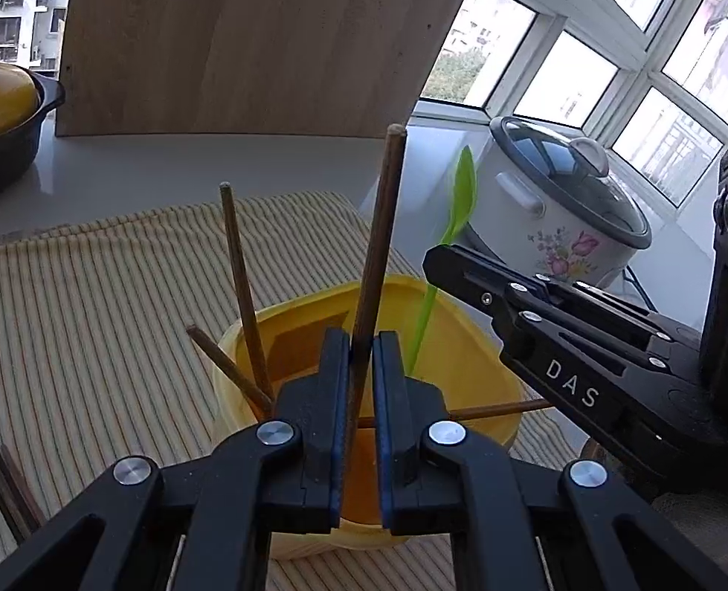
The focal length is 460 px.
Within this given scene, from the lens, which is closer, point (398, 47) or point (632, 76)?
point (398, 47)

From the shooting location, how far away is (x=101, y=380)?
27.6cm

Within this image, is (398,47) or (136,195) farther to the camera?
(398,47)

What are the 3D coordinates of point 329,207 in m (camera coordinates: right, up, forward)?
(-0.039, 0.099, 0.509)

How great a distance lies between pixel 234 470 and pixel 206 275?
32.9 cm

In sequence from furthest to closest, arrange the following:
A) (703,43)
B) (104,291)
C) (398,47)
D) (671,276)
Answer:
(703,43)
(671,276)
(398,47)
(104,291)

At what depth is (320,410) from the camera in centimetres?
9.2

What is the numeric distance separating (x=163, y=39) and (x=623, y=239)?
22.58 inches

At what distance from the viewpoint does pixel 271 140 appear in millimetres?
589

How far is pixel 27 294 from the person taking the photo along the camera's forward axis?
0.28m

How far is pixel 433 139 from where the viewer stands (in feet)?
2.73

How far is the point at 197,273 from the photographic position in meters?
0.38

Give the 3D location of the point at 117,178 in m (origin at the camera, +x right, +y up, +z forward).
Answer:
(-0.256, 0.114, 0.414)

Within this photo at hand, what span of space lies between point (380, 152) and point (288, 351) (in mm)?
529

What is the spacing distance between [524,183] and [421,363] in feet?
1.02

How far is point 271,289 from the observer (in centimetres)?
40.1

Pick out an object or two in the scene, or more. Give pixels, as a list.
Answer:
- yellow plastic tub (489, 353)
- brown wooden chopstick (375, 234)

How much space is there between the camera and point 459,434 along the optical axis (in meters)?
0.08
